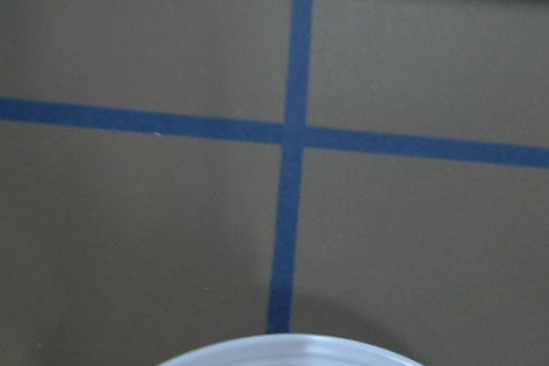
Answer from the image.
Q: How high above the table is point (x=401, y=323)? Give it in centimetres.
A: approximately 0.0 centimeters
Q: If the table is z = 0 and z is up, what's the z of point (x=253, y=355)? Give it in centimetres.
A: approximately 3.6 centimeters
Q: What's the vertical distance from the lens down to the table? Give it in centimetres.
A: approximately 24.8 centimeters
